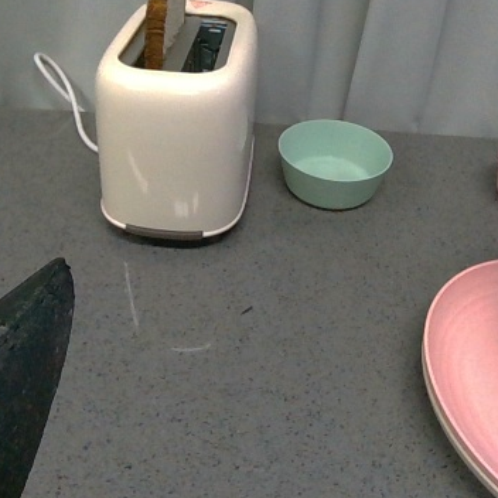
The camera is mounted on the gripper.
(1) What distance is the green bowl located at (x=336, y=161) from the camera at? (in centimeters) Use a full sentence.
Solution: From the viewpoint of this photo, the green bowl located at (x=336, y=161) is 64.3 cm away.
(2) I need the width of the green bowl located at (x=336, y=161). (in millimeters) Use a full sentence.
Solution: The green bowl located at (x=336, y=161) measures 114 mm across.
